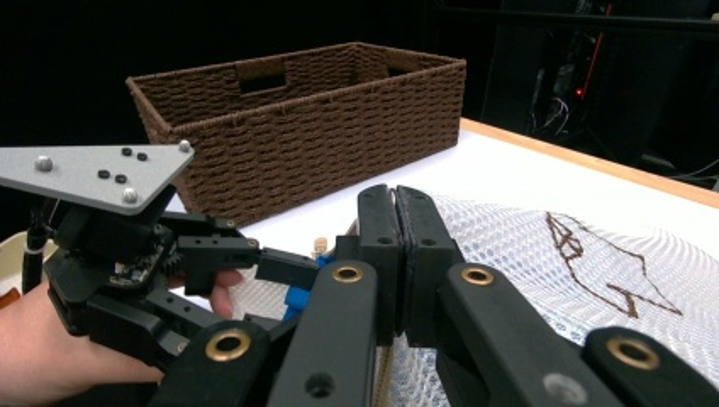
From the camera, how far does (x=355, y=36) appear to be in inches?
45.14

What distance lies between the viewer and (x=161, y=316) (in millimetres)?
178

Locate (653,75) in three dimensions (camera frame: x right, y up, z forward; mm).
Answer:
(1039, 450, 1289)

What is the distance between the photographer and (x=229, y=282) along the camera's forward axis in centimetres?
24.7

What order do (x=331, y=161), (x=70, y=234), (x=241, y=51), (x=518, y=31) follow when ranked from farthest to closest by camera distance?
(x=518, y=31) → (x=241, y=51) → (x=331, y=161) → (x=70, y=234)

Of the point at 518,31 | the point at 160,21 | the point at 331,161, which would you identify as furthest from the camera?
the point at 518,31

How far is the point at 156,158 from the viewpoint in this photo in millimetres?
180

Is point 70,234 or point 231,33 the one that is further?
point 231,33

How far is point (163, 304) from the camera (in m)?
0.178

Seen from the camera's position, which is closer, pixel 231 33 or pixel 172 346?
pixel 172 346

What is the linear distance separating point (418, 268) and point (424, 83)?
1.357ft

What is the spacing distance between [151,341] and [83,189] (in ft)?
0.241

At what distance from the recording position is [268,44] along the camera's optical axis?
39.16 inches

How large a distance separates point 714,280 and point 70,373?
0.436 m

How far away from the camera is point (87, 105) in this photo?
76.7 centimetres

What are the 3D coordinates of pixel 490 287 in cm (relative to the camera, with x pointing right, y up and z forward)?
(2.5, -1.6, 6.9)

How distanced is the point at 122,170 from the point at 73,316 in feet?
0.250

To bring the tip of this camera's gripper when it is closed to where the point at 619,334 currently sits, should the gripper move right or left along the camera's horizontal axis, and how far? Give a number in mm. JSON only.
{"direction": "right", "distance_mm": 31}

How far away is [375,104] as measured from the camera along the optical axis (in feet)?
1.395

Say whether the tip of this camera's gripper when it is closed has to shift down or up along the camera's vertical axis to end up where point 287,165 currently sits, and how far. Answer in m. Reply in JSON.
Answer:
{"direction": "up", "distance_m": 0.047}

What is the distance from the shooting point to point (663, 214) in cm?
37.3

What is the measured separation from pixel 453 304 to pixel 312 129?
1.129ft

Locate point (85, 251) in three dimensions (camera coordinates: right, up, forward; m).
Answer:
(-0.136, -0.024, 0.183)

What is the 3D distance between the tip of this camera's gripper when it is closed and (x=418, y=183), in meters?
0.346

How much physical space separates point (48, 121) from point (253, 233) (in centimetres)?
65.4

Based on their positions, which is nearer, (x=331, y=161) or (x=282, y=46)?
(x=331, y=161)

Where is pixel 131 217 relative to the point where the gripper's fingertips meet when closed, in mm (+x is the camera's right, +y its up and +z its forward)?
(-114, 0, 56)
